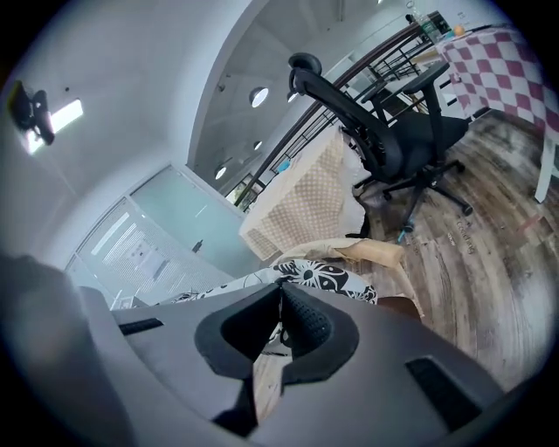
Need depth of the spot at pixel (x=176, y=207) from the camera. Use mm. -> about 1780 mm
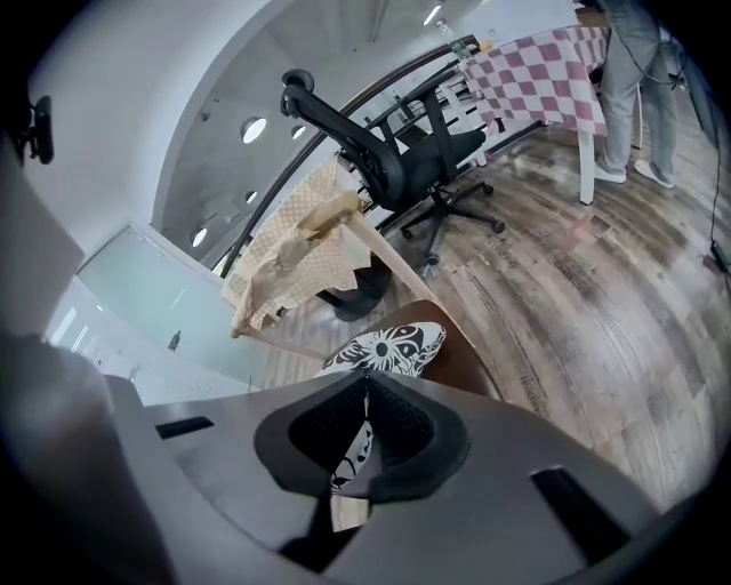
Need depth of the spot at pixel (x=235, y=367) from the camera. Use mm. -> about 1556 mm
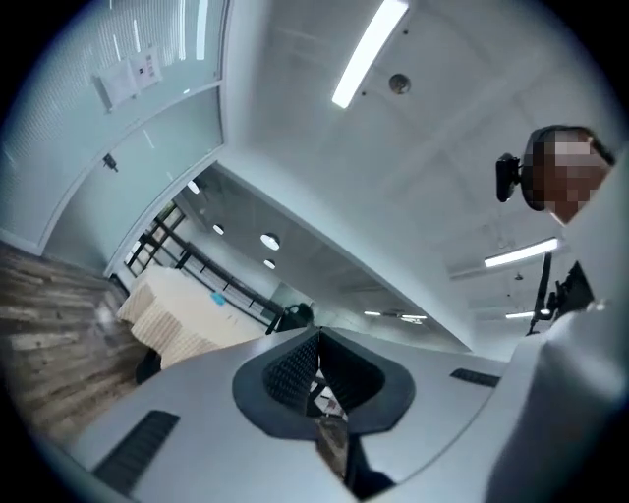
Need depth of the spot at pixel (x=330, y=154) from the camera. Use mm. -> about 1855 mm
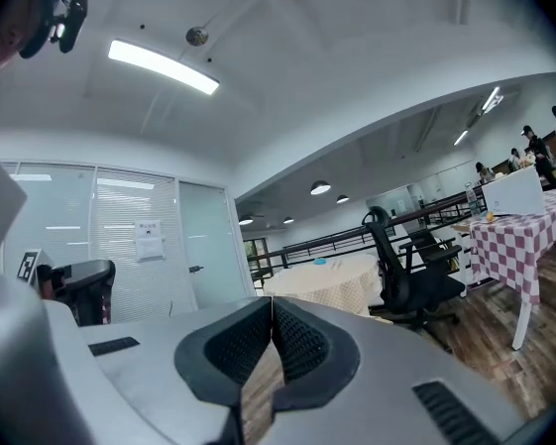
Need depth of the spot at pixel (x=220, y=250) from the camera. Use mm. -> about 2402 mm
